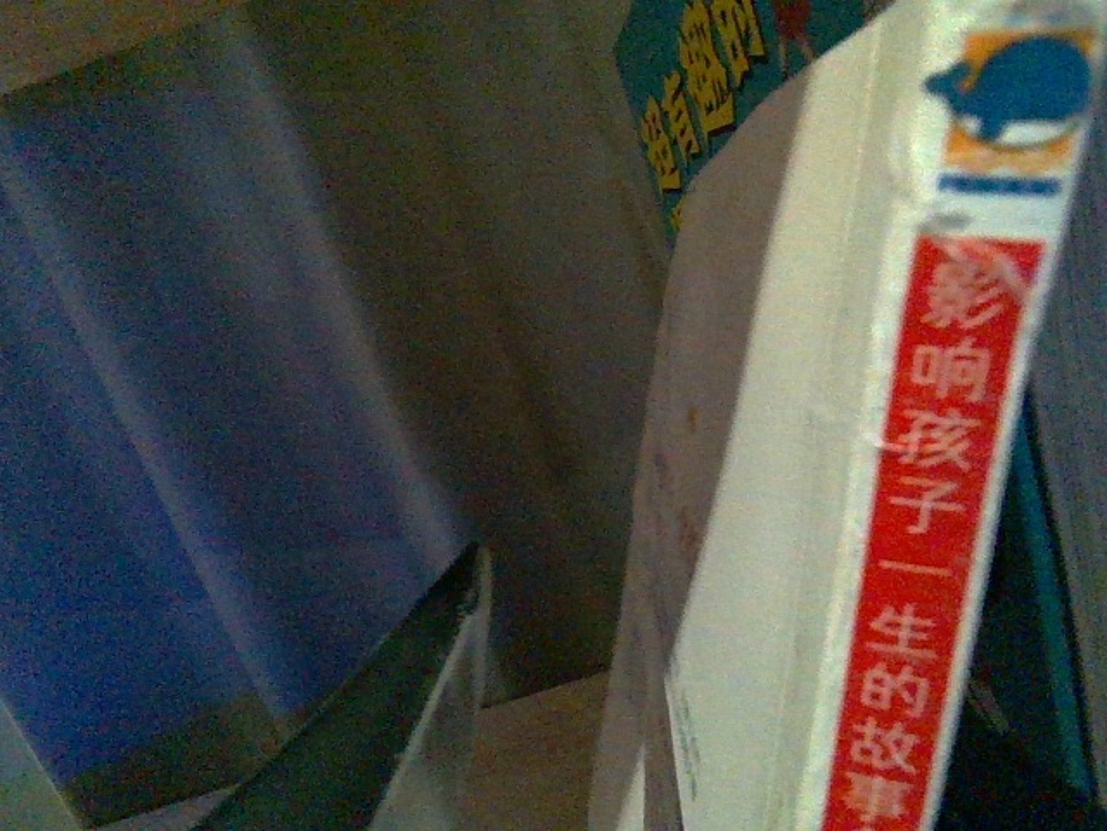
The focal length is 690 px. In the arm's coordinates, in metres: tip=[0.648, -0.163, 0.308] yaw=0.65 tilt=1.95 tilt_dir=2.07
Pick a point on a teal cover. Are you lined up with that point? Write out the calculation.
Teal cover: pixel (708, 78)
Spot straight below the gripper: (670, 729)
Gap right in the image ≈ 0.059 m
Gap up in the image ≈ 0.072 m
Image right, in the arm's axes = (cos(yaw), sin(yaw)) = (cos(0.65), sin(0.65)) = (0.796, 0.605)
Image up, in the arm's axes = (-sin(yaw), cos(yaw)) = (-0.605, 0.796)
Move = gap right × image right + gap up × image up = 0.059 × (0.796, 0.605) + 0.072 × (-0.605, 0.796) = (0.003, 0.093) m
Target = tip + move = (0.648, -0.163) + (0.003, 0.093) = (0.651, -0.070) m
Distance to move = √(0.003² + 0.093²) = 0.093 m
Lined up (within 0.02 m)? 0.093 ≥ 0.02, so no
